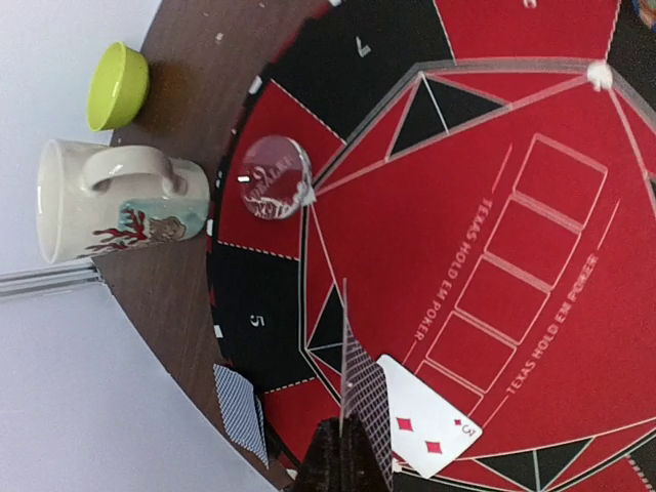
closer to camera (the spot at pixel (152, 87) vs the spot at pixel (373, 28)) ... the spot at pixel (373, 28)
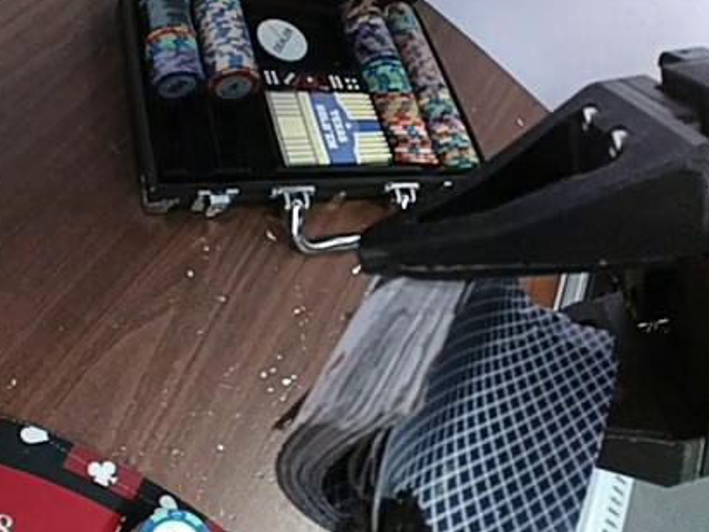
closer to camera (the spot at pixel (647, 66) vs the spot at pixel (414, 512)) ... the spot at pixel (414, 512)
